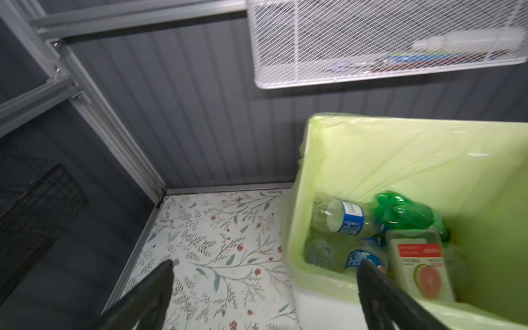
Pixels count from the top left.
Q: Is the green bottle seen at 400,213 neither right of the centre nor in the exact middle of the photo?
A: no
Q: To nudge the green bottle seen at 400,213 with the gripper, which way should the gripper head, right or left, from the camera's view?
A: right
